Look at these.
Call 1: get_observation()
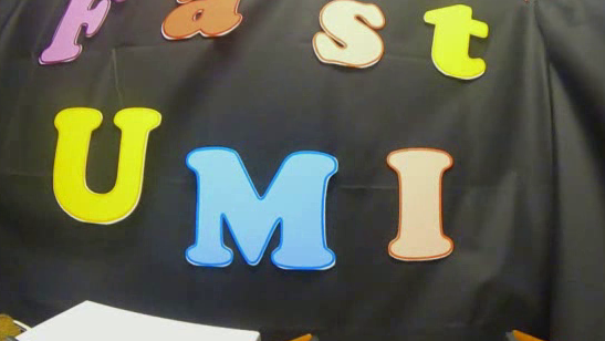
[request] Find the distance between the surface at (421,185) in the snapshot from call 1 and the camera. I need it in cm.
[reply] 77.0
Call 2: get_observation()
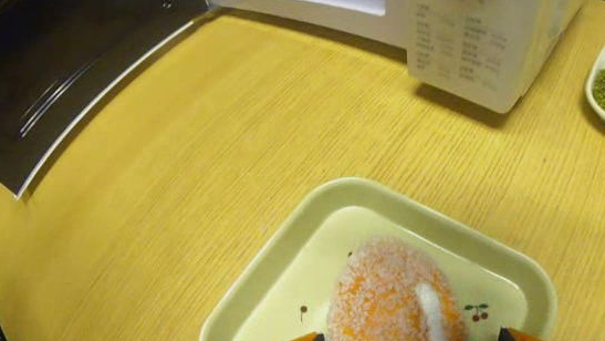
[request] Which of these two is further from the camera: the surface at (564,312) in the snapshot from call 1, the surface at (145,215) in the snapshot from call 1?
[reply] surface at (145,215) in the snapshot from call 1
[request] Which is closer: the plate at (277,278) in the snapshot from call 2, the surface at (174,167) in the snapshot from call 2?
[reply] plate at (277,278) in the snapshot from call 2
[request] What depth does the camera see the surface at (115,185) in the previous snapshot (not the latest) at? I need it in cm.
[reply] 76.2
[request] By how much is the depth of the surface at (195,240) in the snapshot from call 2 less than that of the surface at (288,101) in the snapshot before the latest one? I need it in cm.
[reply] 57.5
